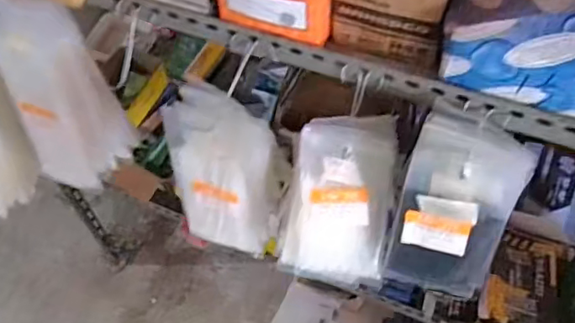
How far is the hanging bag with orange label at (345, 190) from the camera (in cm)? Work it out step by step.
Edge pixels: (355, 117), (325, 281)
Real size ~ 18.0 cm
Size in pixels = sqrt((355 - 325)**2 + (281 - 117)**2) = 167 px
Focal length ~ 560 px
Distance = focal length * real size / size in pixels = 560 * 18.0 / 167 = 60.4 cm
